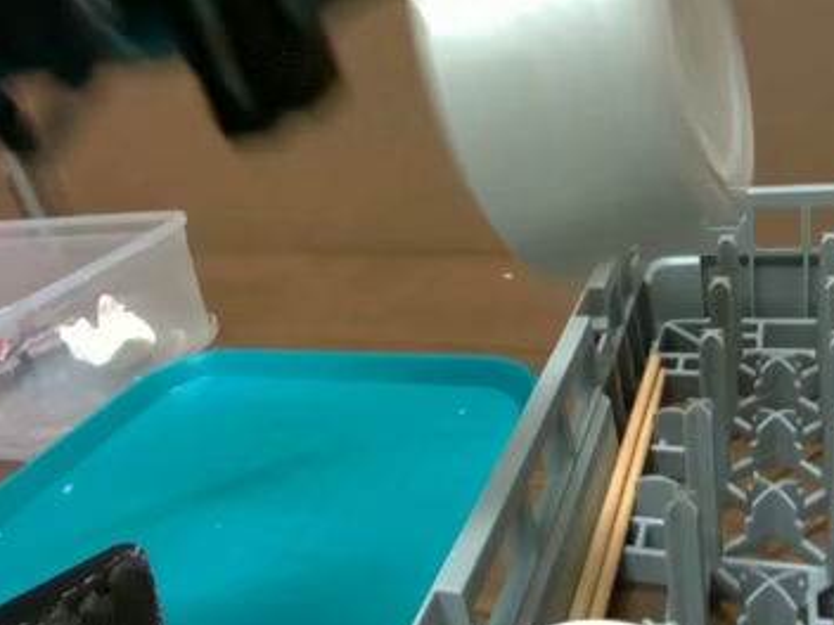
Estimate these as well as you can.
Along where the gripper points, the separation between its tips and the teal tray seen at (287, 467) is 29.6cm.
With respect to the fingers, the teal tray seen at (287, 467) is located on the left.
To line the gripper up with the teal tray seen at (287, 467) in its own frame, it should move 13.8cm left and 20.0cm down.
